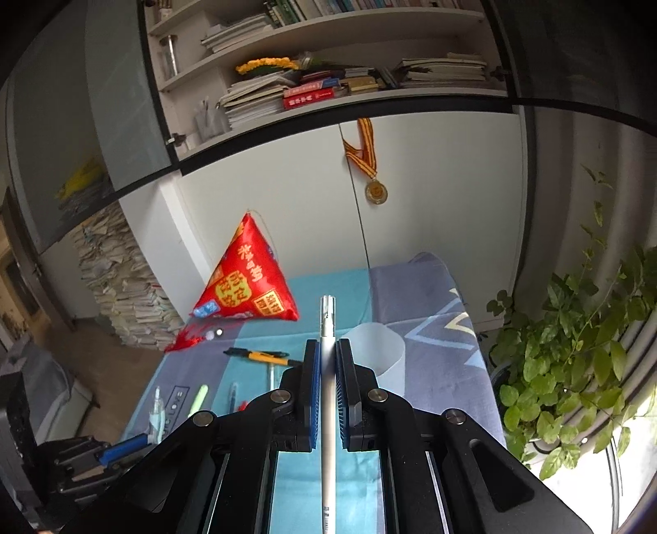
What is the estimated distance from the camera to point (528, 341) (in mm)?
369

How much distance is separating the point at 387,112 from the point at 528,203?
0.524 meters

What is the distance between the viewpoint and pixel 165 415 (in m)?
0.323

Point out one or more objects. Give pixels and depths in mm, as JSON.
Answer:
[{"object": "slim white pen", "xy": [327, 369], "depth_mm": 120}]

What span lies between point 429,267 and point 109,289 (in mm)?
1608

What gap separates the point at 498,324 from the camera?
867 millimetres

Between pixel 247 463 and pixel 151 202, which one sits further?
pixel 151 202

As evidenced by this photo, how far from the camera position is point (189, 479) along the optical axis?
40 millimetres

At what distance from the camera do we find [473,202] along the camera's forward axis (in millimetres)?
615

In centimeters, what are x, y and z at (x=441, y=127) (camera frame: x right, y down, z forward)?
(29.6, -39.3, 51.2)

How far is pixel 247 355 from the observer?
401mm

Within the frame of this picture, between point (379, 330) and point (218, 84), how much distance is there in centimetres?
81.6

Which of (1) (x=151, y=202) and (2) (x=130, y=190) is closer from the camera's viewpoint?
(2) (x=130, y=190)

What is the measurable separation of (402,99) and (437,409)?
67.0 cm

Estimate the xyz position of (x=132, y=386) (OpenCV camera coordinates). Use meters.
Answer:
(-1.148, 0.625, 1.079)

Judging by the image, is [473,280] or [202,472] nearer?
[202,472]

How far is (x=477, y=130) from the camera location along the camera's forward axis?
0.494 m

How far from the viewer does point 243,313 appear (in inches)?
17.79
